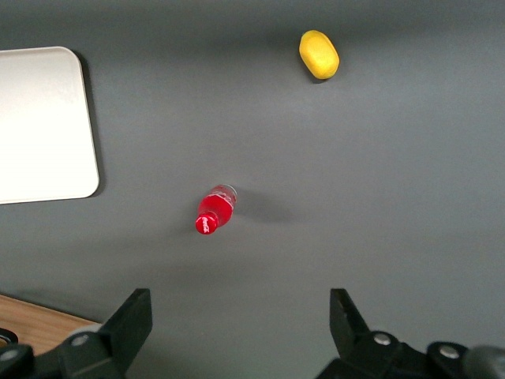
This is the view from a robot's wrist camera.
Which is nearer to us in this shot, the cabinet or the red bottle? Format: JSON
Answer:
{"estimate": "red bottle"}
Width of the yellow fruit please. Answer in centimeters. Format: JSON
Answer:
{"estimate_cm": 5.5}
From where this photo was taken, how far away is the yellow fruit? Answer in centimeters. Format: JSON
Answer:
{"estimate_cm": 49.1}
What distance separates the beige tray from the camera? Answer in centimeters. Format: JSON
Answer:
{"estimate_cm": 55.9}
